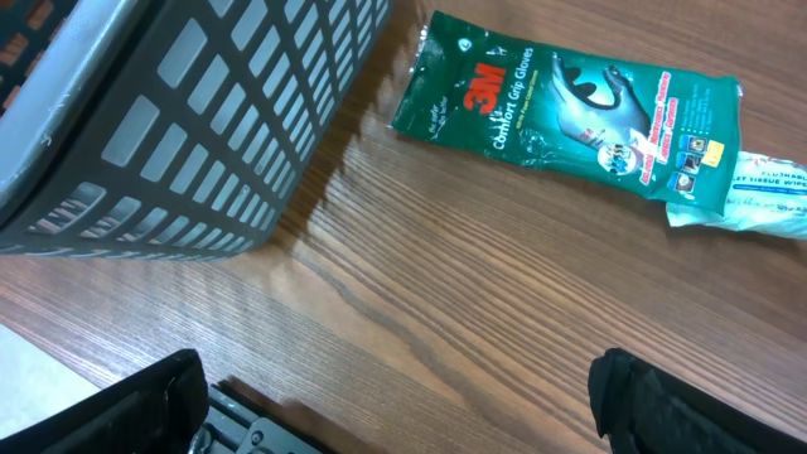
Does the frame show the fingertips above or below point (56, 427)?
above
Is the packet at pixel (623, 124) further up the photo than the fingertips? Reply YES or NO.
YES
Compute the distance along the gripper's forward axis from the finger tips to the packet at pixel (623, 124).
30.5 centimeters
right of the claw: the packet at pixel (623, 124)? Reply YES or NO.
YES
